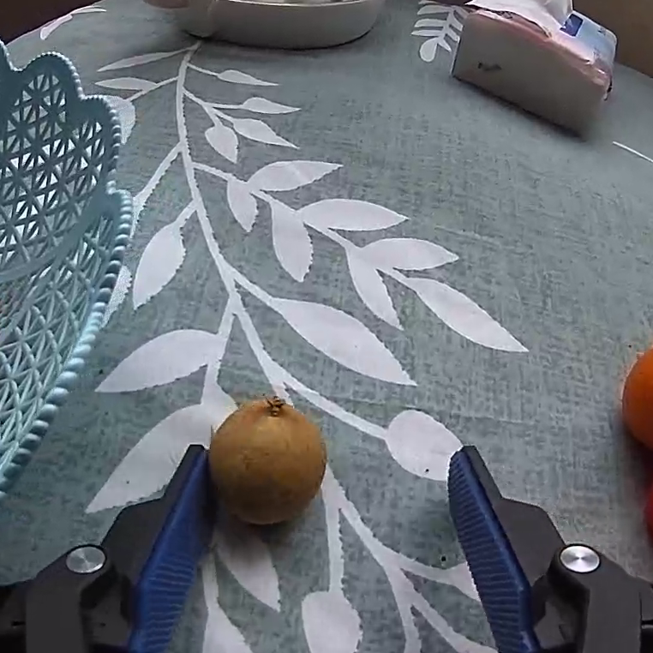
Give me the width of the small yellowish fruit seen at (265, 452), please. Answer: 2.5 centimetres.
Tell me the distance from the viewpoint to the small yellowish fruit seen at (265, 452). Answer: 10.4 centimetres.
